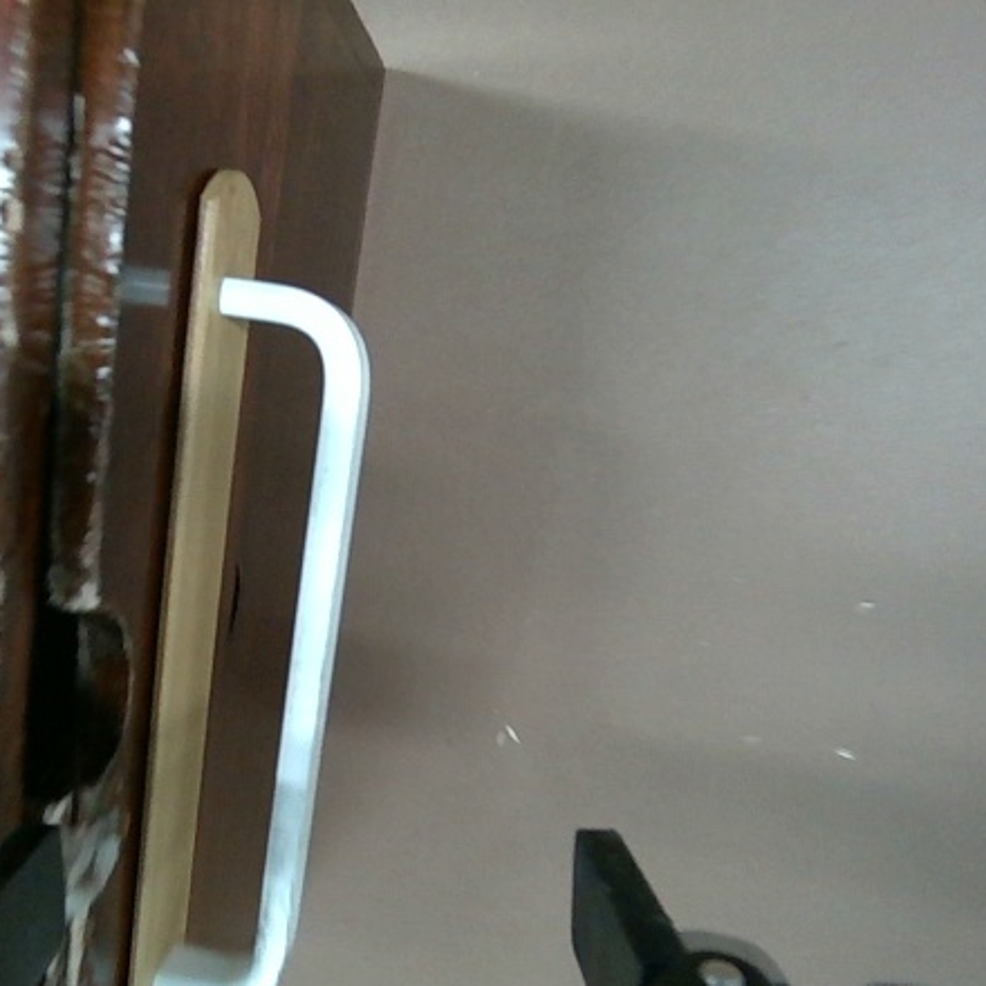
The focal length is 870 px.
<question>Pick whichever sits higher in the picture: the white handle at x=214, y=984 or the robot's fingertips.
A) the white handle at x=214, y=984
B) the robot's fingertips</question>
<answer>B</answer>
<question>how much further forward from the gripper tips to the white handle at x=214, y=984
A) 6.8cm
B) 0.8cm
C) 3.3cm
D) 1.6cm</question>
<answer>C</answer>
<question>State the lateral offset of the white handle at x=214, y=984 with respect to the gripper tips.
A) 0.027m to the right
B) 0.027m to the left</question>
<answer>B</answer>
